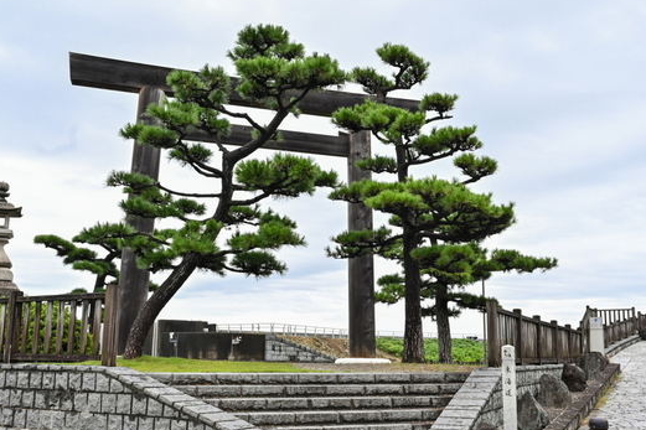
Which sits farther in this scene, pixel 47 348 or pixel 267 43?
pixel 267 43

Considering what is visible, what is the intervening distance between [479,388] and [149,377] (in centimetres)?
472

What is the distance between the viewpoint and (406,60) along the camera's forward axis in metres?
14.3

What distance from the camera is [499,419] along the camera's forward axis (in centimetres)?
889

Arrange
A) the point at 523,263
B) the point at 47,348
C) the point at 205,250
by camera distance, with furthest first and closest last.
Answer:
the point at 523,263
the point at 205,250
the point at 47,348

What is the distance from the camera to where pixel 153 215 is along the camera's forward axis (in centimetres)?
1212

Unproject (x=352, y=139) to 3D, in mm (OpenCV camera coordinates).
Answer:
(811, -2016, 15873)

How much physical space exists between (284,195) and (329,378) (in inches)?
180

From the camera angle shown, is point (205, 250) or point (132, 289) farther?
point (132, 289)

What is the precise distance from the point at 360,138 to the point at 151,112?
596 cm

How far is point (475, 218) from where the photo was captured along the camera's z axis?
12.4 m

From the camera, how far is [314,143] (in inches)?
627

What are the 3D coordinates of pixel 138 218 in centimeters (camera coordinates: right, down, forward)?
(-422, 9, 1386)

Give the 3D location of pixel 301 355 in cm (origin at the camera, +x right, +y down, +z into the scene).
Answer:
(-71, 481, 2020)

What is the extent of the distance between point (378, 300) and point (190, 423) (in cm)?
961

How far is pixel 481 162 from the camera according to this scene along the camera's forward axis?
1240cm

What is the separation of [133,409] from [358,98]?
10445mm

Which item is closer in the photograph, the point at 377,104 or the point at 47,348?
the point at 47,348

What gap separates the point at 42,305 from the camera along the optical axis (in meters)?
9.59

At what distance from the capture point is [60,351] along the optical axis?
8913 millimetres

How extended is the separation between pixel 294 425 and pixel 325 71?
6654mm

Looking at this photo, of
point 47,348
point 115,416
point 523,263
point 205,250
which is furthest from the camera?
point 523,263

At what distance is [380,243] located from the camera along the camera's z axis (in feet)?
45.9
